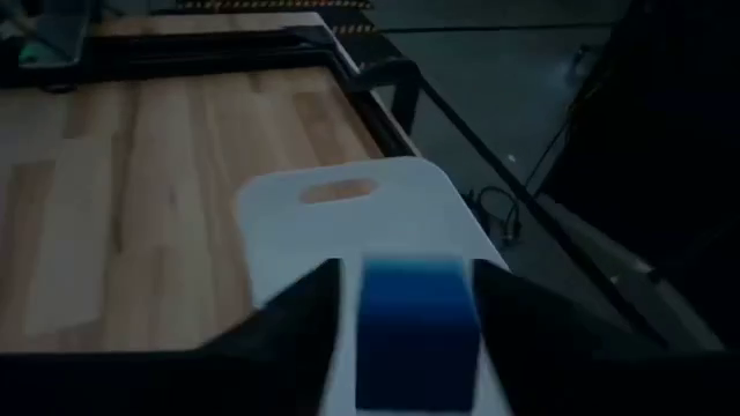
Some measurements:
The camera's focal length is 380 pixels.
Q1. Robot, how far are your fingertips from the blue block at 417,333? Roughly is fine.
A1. 1 in

